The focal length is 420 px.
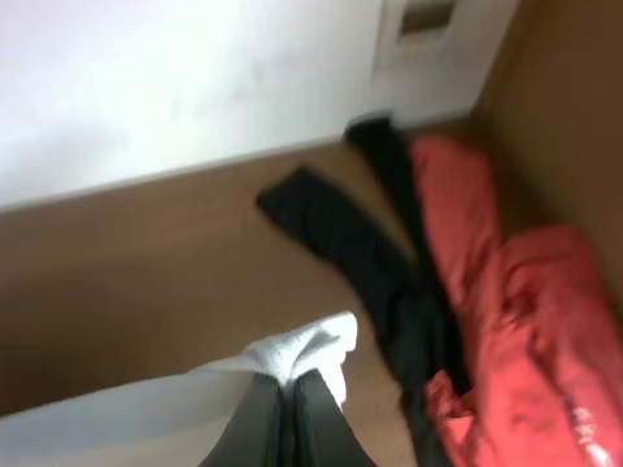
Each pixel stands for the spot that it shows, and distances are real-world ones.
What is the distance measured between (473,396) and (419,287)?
15.6cm

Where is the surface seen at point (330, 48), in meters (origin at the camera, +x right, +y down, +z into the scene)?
(0.027, -0.278, 0.633)

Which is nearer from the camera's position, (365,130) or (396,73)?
(396,73)

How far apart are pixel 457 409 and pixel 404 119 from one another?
1.713 ft

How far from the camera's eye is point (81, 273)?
63.8cm

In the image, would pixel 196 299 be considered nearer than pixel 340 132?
Yes

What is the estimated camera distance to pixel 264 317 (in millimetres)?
604

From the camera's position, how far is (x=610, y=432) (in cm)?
50.5

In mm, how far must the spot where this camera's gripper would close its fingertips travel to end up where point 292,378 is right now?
11

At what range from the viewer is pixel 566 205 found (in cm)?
68.8

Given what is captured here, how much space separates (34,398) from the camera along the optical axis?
1.760ft

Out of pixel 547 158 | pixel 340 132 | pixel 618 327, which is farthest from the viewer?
pixel 340 132

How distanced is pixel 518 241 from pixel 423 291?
0.598ft

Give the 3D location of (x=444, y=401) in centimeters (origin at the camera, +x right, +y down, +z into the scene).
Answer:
(16.1, 20.4, 52.0)

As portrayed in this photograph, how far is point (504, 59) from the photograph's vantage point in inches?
29.15

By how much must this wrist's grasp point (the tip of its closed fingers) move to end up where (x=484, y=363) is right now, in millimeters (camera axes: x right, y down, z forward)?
(211, 121, 417)

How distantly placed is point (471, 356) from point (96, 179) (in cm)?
64.8

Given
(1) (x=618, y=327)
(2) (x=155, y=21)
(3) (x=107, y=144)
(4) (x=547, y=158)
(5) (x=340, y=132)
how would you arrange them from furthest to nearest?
(5) (x=340, y=132) > (4) (x=547, y=158) > (3) (x=107, y=144) > (1) (x=618, y=327) > (2) (x=155, y=21)

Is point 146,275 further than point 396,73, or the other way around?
point 396,73

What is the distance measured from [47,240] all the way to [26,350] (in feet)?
0.613

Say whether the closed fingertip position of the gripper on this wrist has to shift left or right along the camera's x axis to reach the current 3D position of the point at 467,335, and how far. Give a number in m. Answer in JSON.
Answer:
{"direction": "right", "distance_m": 0.204}

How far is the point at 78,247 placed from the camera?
0.664 metres

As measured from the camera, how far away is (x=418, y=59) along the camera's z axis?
698 millimetres

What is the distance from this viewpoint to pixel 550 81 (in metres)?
0.668

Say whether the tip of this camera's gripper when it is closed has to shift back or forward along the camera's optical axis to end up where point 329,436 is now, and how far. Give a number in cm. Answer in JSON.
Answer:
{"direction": "back", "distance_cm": 3.3}

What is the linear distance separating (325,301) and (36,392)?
41.1cm

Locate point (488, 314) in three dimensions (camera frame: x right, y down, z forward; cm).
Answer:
(22.5, 10.3, 54.9)
